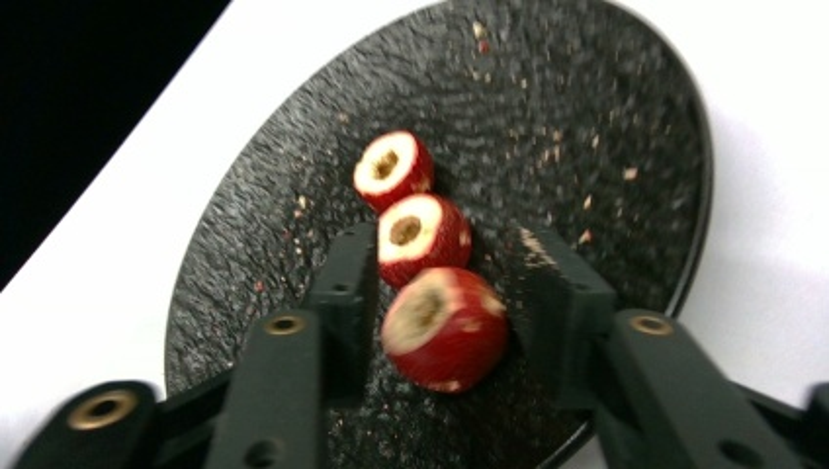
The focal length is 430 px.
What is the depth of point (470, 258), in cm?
13.2
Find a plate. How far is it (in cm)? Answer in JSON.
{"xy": [540, 88], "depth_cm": 14.3}
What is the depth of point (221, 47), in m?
0.416
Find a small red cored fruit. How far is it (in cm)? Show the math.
Pixel: (444, 333)
Edge pixels: (401, 374), (490, 285)
Apparent size = sqrt((490 - 401)^2 + (374 - 285)^2) = 126 px
Actual size: about 2.6 cm
Distance = focal length * actual size / apparent size = 430 * 2.6 / 126 = 8.9 cm
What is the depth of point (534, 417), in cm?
9.2
